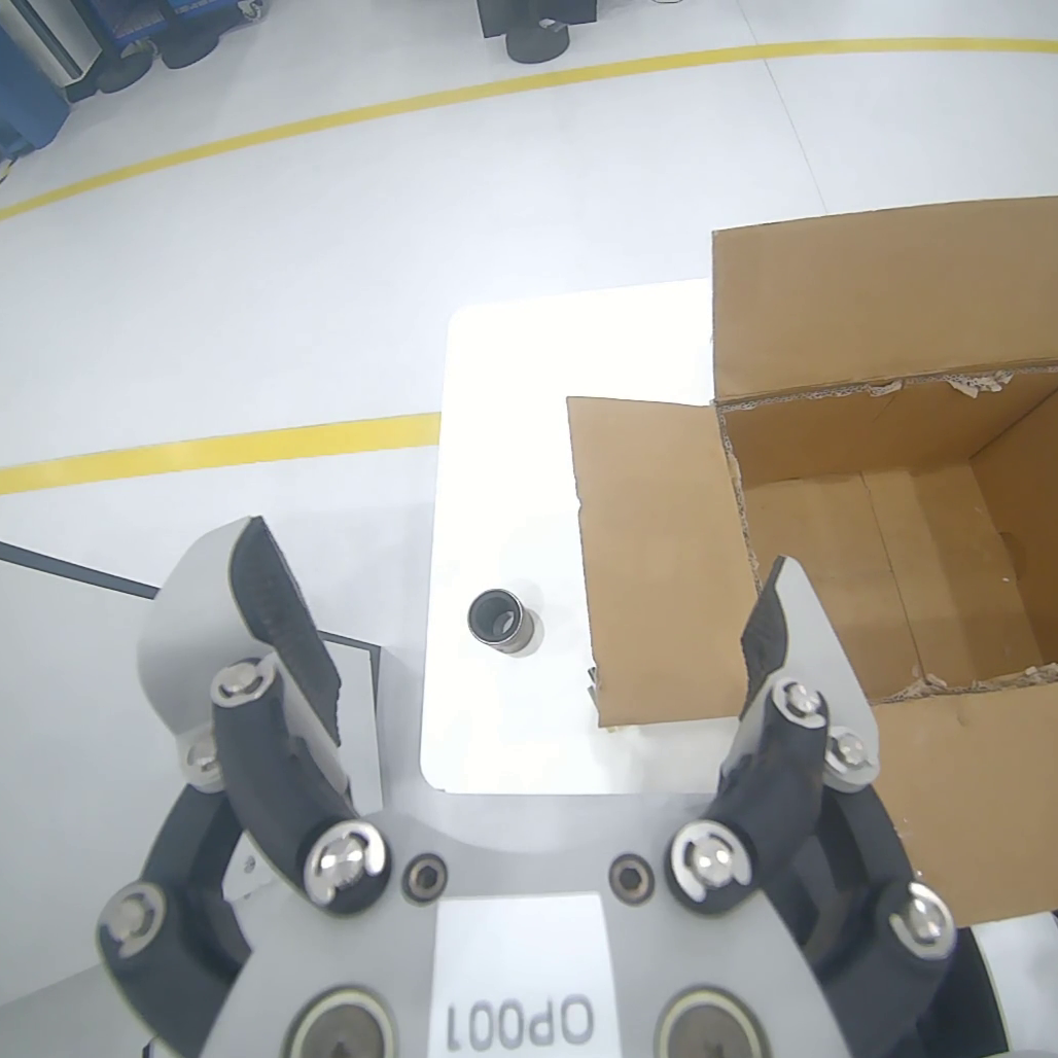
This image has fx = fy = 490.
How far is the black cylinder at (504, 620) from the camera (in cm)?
42.9
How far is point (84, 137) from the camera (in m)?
2.146
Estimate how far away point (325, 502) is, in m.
1.278
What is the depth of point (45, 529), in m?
1.345
